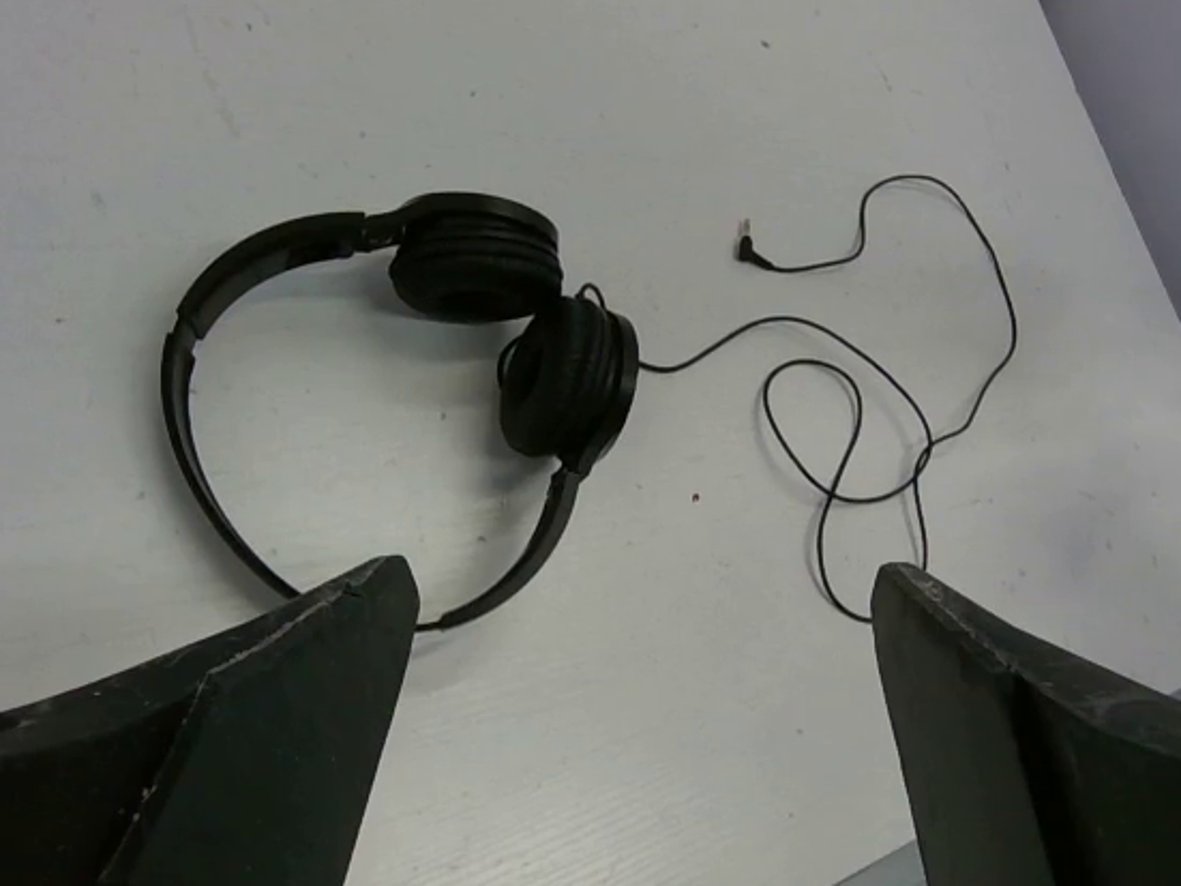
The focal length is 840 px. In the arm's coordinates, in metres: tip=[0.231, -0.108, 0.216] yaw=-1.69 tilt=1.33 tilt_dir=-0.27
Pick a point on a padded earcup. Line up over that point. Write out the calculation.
Padded earcup: at (560, 374)
Spot straight below the gripper: (380, 716)
Offset right in the image ≈ 0.036 m
Offset up in the image ≈ 0.121 m
Image right, in the arm's axes = (cos(yaw), sin(yaw)) = (cos(-1.69), sin(-1.69)) = (-0.119, -0.993)
Image up, in the arm's axes = (-sin(yaw), cos(yaw)) = (0.993, -0.119)
Move = offset right × image right + offset up × image up = 0.036 × (-0.119, -0.993) + 0.121 × (0.993, -0.119) = (0.116, -0.050) m
New position = tip + move = (0.231, -0.108) + (0.116, -0.050) = (0.347, -0.158) m
Distance to move = √(0.116² + (-0.050)²) = 0.126 m
Lined up already (within 0.02 m)? 0.126 ≥ 0.02, so no
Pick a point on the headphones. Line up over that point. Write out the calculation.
Headphones: at (474, 260)
Spot straight below the gripper: (380, 716)
Offset right in the image ≈ -0.001 m
Offset up in the image ≈ 0.163 m
Image right, in the arm's axes = (cos(yaw), sin(yaw)) = (cos(-1.69), sin(-1.69)) = (-0.119, -0.993)
Image up, in the arm's axes = (-sin(yaw), cos(yaw)) = (0.993, -0.119)
Move = offset right × image right + offset up × image up = -0.001 × (-0.119, -0.993) + 0.163 × (0.993, -0.119) = (0.162, -0.018) m
New position = tip + move = (0.231, -0.108) + (0.162, -0.018) = (0.393, -0.126) m
Distance to move = √(0.162² + (-0.018)²) = 0.163 m
Lined up already (within 0.02 m)? 0.163 ≥ 0.02, so no
